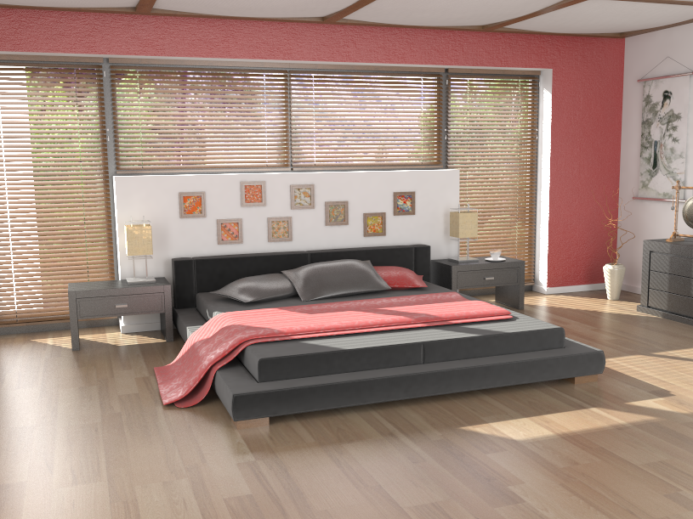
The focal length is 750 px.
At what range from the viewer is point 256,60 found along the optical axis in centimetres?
610

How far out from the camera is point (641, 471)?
3.13 metres

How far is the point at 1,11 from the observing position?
5376mm

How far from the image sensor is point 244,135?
6.24 m

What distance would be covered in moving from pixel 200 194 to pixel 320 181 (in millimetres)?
995

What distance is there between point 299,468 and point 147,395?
1399 millimetres

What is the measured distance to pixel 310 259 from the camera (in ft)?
19.9

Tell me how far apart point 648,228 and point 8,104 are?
18.3 ft

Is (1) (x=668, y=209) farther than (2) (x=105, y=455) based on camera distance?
Yes

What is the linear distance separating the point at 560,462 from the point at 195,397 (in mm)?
1947

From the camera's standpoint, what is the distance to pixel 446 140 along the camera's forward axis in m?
6.89

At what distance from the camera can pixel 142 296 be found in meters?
5.40

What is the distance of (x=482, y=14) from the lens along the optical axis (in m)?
5.45

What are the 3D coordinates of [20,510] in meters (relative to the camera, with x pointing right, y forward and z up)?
(-1.24, 2.86, -0.96)

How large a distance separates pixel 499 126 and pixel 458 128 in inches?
17.2

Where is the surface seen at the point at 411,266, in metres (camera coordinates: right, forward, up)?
(0.55, 6.38, -0.06)

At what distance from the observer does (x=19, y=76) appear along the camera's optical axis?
18.4 feet

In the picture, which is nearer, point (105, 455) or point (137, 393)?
point (105, 455)

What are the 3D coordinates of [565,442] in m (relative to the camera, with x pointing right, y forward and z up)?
(1.01, 3.46, -0.85)

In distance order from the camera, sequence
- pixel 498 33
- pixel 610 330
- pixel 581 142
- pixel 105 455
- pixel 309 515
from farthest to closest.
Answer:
pixel 581 142, pixel 498 33, pixel 610 330, pixel 105 455, pixel 309 515

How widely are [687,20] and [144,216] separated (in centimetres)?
455

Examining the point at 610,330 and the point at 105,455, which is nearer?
the point at 105,455

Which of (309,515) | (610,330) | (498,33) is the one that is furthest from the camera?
(498,33)
